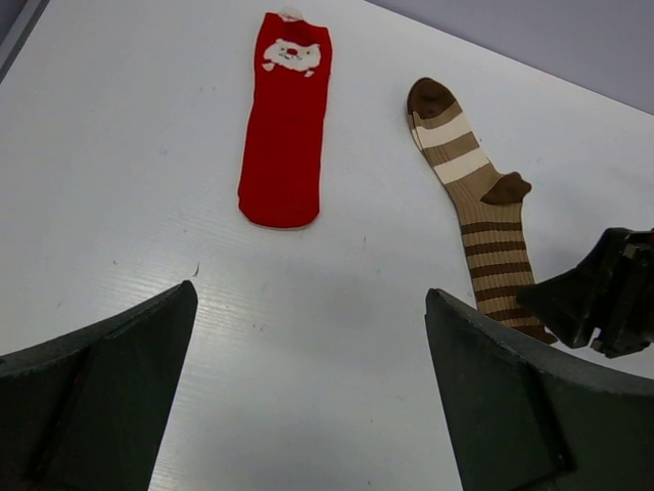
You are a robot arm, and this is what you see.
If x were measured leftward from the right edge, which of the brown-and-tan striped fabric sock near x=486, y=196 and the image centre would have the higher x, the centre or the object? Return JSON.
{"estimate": "the centre"}

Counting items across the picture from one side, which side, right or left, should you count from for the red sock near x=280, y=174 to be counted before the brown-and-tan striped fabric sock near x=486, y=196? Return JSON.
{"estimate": "left"}

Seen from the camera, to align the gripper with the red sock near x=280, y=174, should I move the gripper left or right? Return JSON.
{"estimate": "left"}

